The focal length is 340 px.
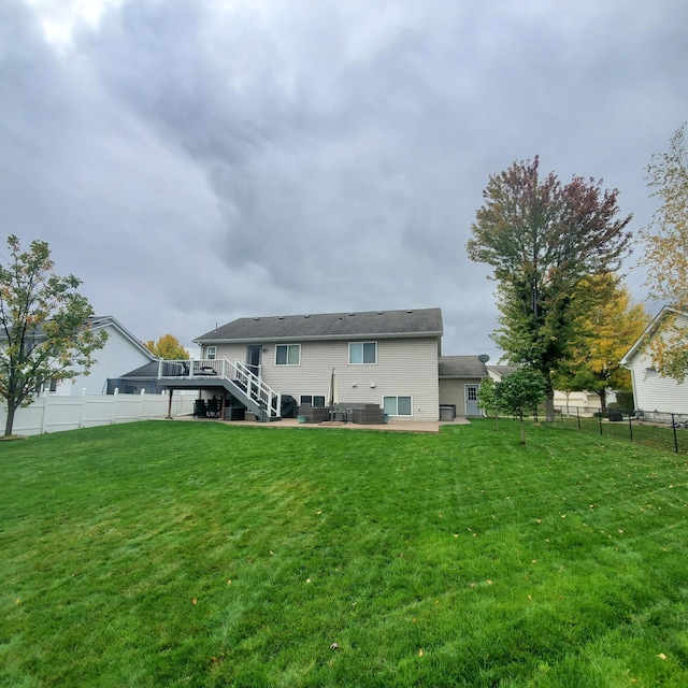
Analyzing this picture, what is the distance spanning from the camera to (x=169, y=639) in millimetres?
2404

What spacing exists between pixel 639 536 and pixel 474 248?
16.3m

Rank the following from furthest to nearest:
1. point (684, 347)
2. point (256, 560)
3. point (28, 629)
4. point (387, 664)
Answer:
point (684, 347)
point (256, 560)
point (28, 629)
point (387, 664)

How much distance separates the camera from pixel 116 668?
7.13ft

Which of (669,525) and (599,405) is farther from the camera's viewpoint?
(599,405)

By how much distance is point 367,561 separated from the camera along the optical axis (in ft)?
11.1

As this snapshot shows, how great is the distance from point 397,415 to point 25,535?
45.0ft

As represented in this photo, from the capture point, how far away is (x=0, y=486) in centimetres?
614

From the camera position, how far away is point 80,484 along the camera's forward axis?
20.3 feet

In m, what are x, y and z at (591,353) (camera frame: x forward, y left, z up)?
(23.22, -17.01, -0.63)

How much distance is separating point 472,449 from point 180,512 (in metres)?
7.00

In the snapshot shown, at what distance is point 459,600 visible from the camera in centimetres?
275

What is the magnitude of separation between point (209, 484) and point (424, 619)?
462cm

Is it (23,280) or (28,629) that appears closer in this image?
(28,629)

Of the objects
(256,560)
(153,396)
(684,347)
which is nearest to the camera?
(256,560)

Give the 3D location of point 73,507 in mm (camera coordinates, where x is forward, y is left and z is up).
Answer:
(5059, 4043, -2451)

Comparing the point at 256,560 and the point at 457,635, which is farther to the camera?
the point at 256,560

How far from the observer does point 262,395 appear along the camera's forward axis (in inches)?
669

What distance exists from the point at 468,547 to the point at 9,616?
4.14 m

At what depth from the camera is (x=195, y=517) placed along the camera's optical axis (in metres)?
4.57

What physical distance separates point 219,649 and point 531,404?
10.1 meters

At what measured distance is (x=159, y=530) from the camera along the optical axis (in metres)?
4.22

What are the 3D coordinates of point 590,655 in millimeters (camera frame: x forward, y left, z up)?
(2156, -1572, -1984)
